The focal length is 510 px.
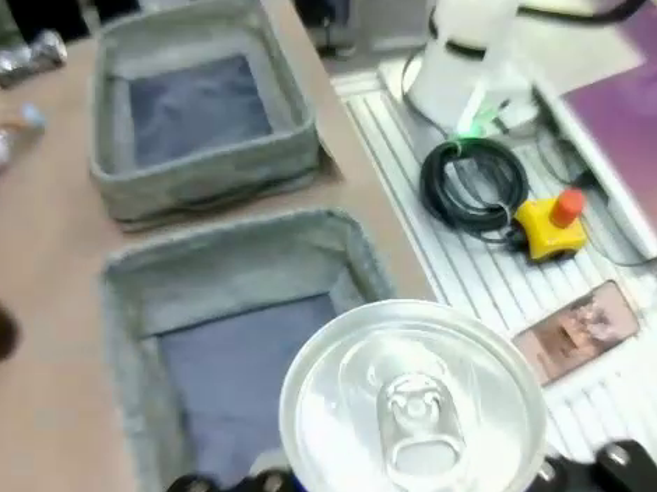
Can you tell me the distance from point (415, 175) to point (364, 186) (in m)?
0.207

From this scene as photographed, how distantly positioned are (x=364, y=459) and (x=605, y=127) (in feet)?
2.607

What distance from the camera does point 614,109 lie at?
28.40 inches

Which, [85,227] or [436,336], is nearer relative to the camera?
[436,336]

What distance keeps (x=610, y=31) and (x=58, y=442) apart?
102.7 cm

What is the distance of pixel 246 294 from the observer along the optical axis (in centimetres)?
45.3

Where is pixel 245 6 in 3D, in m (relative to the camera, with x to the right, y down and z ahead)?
(-0.113, -0.316, 0.614)

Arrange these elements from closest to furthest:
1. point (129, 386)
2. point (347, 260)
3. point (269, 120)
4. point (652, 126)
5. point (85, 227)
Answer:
1. point (129, 386)
2. point (347, 260)
3. point (85, 227)
4. point (269, 120)
5. point (652, 126)

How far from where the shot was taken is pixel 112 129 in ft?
1.861

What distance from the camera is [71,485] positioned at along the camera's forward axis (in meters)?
0.376

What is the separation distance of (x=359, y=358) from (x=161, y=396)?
315 millimetres

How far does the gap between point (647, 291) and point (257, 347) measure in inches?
21.93

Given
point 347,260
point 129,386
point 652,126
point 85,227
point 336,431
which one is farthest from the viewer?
point 652,126

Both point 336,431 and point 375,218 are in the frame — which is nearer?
point 336,431

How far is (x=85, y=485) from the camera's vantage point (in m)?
0.376

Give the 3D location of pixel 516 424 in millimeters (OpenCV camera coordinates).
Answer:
(38, 36, 94)

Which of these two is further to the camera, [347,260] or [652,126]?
[652,126]

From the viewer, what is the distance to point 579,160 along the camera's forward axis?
74.5 cm

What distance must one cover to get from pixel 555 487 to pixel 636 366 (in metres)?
0.611

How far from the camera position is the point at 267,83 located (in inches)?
24.12

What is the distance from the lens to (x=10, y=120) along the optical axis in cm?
56.0

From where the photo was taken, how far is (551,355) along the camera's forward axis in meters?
0.545

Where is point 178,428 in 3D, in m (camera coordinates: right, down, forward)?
(-0.123, 0.144, 0.379)
